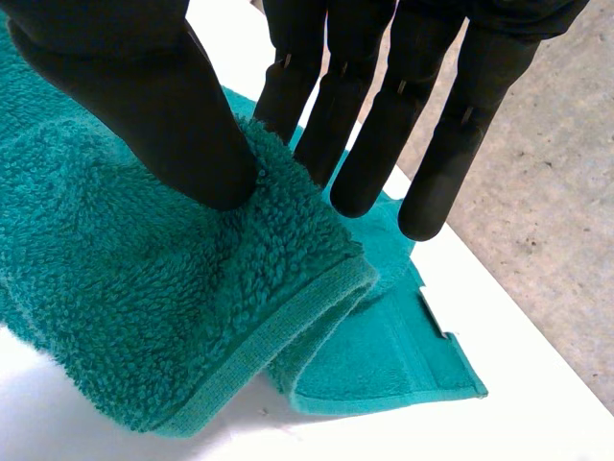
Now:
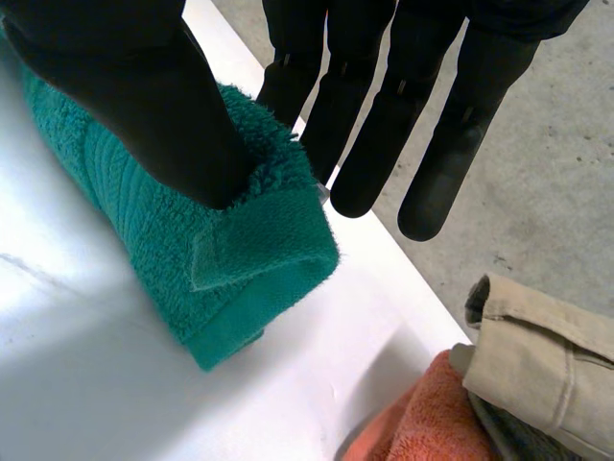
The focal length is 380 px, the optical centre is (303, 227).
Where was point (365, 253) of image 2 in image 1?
[516, 347]
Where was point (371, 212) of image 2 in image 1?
[503, 291]
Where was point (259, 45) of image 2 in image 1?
hidden
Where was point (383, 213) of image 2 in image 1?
[516, 292]
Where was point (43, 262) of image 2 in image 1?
[309, 427]
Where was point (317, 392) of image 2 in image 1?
out of view
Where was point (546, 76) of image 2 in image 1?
out of view
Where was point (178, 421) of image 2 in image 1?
out of view
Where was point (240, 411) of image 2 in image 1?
out of view
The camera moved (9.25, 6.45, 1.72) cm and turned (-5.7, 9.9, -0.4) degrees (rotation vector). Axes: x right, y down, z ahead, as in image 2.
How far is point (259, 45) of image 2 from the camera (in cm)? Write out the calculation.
In image 1: hidden, so can't triangulate
Depth by eye: about 67.7 cm
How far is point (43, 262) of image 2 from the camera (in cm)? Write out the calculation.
In image 1: (309, 427)
Lens distortion: small
Without the rotation = (309, 427) rotated by (5.7, -9.9, 0.4) degrees = (243, 383)
Shift in x = 243 - 43 = 200 px
Pixels from centre = 243 - 303 = -60 px
Depth = (focal length * move right - pixels from centre * move ahead) / shift = (380 * 9.25 - (-60) * 1.72) / 200 = (3515 - (-103.2)) / 200 = 3618.2 / 200 = 18.1 cm
